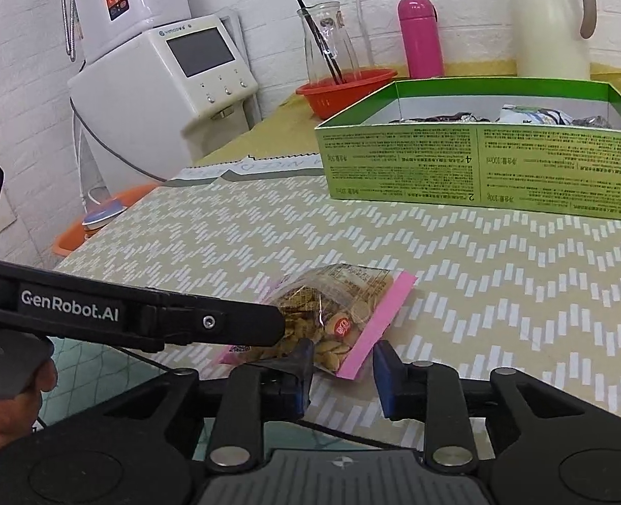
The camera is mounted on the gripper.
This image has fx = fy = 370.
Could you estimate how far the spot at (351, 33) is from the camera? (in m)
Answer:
about 0.680 m
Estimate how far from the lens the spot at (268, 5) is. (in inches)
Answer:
about 28.0 in
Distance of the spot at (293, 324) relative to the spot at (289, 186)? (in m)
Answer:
about 0.270 m
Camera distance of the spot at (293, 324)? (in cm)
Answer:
about 15.9 cm
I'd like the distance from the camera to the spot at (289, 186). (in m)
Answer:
about 0.408 m
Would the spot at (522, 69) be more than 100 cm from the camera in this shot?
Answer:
nope
